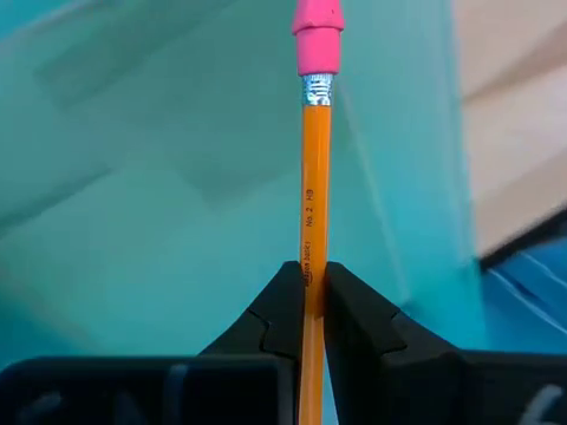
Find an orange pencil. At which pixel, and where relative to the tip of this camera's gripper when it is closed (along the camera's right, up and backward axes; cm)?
(312, 177), offset (-0.2, 2.8, 1.9)

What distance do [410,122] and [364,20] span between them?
5.5 centimetres

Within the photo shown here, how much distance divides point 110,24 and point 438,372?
14.0 centimetres

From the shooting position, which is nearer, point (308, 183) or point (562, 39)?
point (308, 183)

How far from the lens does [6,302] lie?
0.168 m

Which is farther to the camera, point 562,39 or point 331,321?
point 562,39

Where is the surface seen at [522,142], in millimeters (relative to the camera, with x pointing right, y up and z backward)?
(136, 40, -217)

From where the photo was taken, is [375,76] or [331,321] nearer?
[331,321]

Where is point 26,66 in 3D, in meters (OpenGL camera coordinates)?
(-0.086, 0.049, -0.126)

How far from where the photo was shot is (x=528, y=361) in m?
0.037

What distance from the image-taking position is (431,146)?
19.9 cm

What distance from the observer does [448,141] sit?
7.88 inches

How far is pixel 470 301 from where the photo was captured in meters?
0.287

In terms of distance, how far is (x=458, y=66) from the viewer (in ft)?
0.586

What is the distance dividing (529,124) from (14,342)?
0.951 feet

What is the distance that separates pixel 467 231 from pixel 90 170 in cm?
21.6

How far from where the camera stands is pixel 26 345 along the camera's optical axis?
0.184m

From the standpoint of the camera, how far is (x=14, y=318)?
17.4 centimetres
